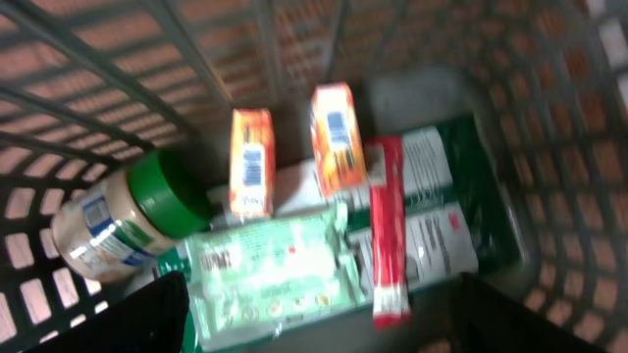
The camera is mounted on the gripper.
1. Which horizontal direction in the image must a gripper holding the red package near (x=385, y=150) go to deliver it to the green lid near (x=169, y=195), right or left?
left
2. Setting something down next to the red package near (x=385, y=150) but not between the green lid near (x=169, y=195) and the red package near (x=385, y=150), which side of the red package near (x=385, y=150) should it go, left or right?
right
